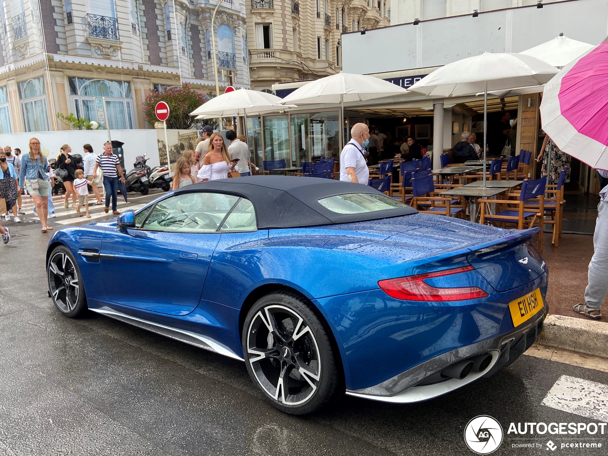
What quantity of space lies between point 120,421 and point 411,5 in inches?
663

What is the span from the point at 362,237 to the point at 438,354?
0.81 metres

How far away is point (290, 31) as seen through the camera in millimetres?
39906

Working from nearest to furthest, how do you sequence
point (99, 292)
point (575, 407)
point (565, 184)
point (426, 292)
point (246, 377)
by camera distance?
point (426, 292) → point (575, 407) → point (246, 377) → point (99, 292) → point (565, 184)

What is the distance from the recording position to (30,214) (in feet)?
43.2

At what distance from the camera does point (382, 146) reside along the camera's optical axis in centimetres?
2038

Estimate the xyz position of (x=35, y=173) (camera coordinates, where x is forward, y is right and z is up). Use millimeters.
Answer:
(10117, -5730, 1168)

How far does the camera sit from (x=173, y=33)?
29.1m

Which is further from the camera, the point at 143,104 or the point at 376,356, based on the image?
the point at 143,104

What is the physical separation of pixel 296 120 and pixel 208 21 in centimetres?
2031

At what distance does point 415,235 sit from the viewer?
2801mm

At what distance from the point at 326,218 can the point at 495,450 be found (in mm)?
1596

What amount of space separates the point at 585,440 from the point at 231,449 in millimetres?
1841

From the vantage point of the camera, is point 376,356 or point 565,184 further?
point 565,184

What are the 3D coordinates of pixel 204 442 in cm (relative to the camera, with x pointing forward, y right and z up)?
(253, -53, -114)

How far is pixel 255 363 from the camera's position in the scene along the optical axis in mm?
2900

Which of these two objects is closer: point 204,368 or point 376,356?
point 376,356

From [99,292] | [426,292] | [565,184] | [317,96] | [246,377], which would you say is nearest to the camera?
[426,292]

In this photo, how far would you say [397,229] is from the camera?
2.96m

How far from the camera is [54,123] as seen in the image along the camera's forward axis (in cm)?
2373

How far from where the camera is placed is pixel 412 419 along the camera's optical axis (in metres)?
2.69

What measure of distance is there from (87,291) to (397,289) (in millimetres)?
3109

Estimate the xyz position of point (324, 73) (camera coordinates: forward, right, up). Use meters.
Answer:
(44.31, 1.95, 14.39)
